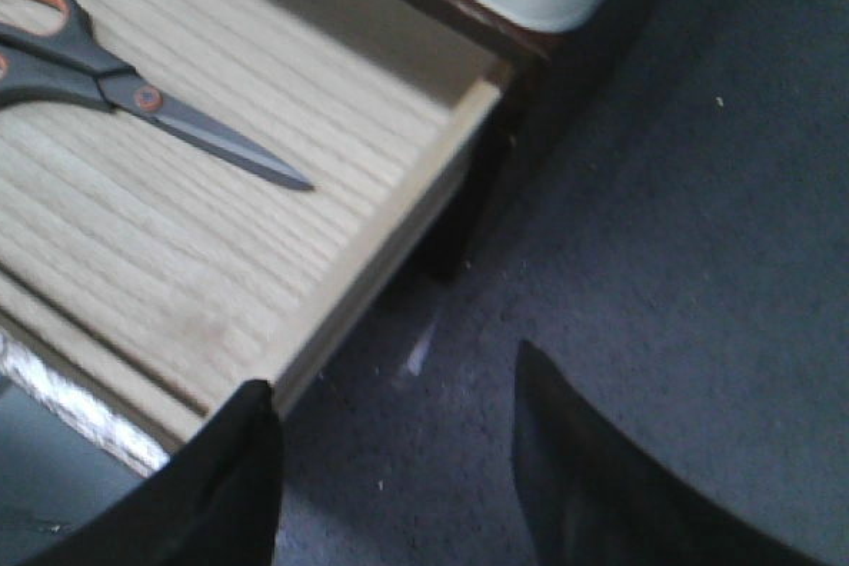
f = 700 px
What's the fingertip-to-target distance if the target is the drawer at column 167, row 277?
=> 16.9 cm.
how far to the scissors at column 63, row 65 from gripper tips in each direction
=> 13.7 cm left, then 3.4 cm up, then 19.6 cm forward.
